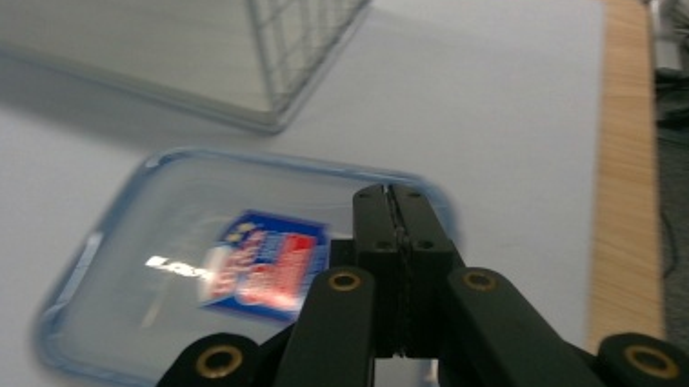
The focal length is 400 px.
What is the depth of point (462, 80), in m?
0.257
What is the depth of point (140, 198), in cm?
21.1
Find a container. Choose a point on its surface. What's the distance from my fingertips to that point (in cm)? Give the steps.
Where the fingertips would meet: at (383, 224), depth ≈ 11.2 cm
Container: at (215, 44), depth ≈ 26.5 cm
Forward = object depth - fingertip depth = 26.5 - 11.2 = 15.3 cm
Right of the fingertips ≈ -10.1 cm
Down from the fingertips ≈ -11.0 cm
Distance = √(forward² + right² + down²) = √(15.3² + (-10.1)² + (-11.0)²) = 21.4 cm
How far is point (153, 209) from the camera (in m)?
0.206
